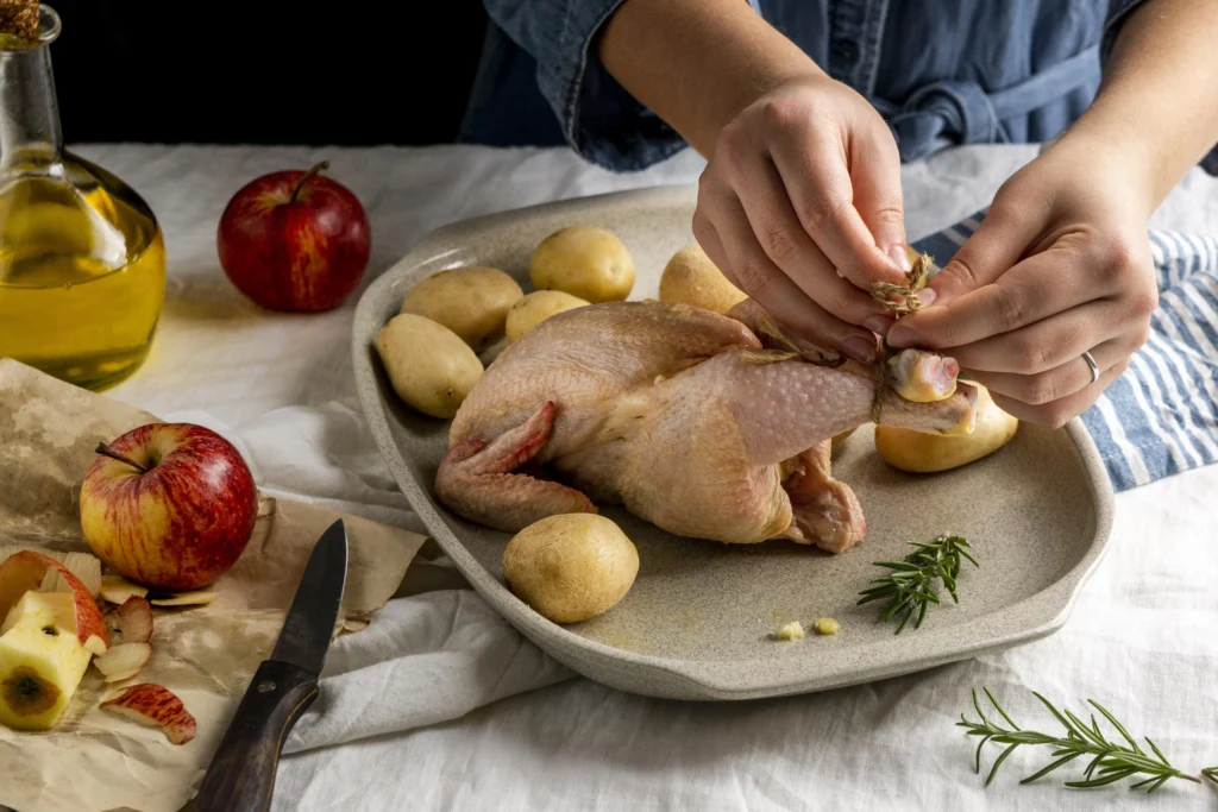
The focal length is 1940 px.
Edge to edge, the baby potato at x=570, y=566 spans 43 mm.
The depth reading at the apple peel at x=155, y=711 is 755 mm.
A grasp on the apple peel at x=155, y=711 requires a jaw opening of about 16 mm.
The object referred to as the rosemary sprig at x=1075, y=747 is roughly 102 mm long.
